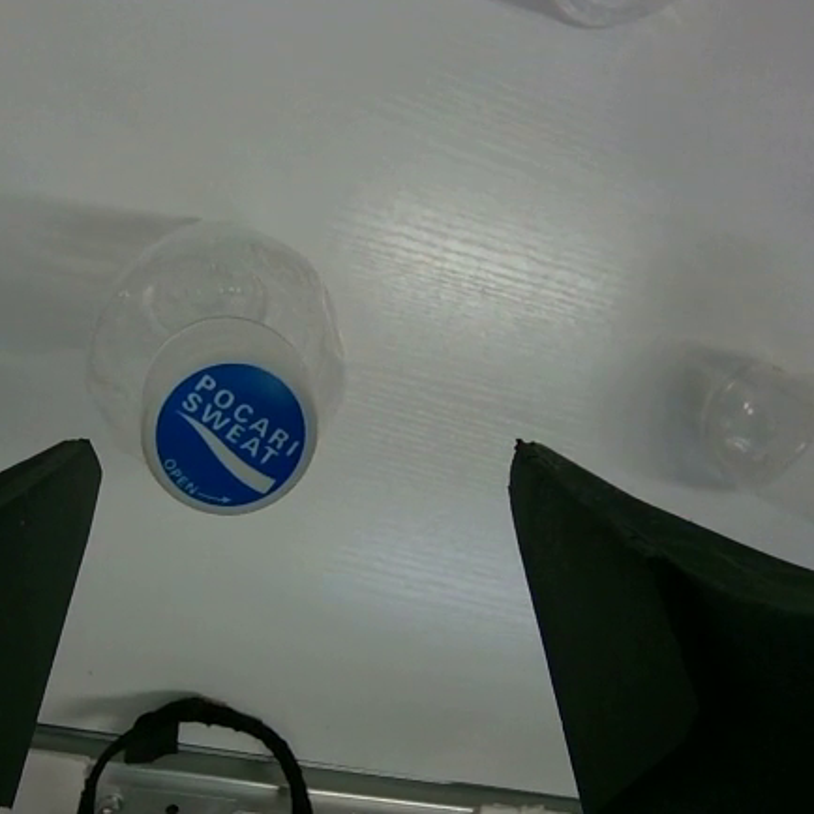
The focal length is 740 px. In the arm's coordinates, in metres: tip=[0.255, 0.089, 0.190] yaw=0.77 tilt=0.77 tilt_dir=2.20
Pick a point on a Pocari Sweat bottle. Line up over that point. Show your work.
Pocari Sweat bottle: pixel (227, 419)
Spot straight below the gripper: (296, 455)
Error right in the image ≈ -0.014 m
Error up in the image ≈ 0.013 m
Image right, in the arm's axes = (cos(yaw), sin(yaw)) = (cos(0.77), sin(0.77)) = (0.718, 0.696)
Image up, in the arm's axes = (-sin(yaw), cos(yaw)) = (-0.696, 0.718)
Move = error right * image right + error up * image up = -0.014 * (0.718, 0.696) + 0.013 * (-0.696, 0.718) = (-0.019, 0.000) m
New position = tip + move = (0.255, 0.089) + (-0.019, 0.000) = (0.236, 0.089) m
Length of the move = sqrt((-0.019)^2 + 0.000^2) = 0.019 m
Lined up before moving (within 0.02 m)? 0.019 < 0.02, so yes
